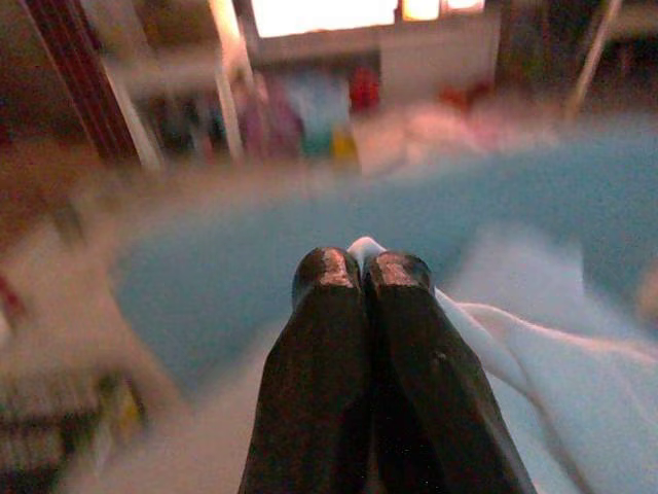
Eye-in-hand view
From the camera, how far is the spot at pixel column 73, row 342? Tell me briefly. 87.6 cm.
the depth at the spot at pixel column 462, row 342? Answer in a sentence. The depth is 6.5 cm.
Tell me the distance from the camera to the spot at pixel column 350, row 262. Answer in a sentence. Its depth is about 8.6 cm.
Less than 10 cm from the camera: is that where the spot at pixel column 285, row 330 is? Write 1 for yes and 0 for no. 1
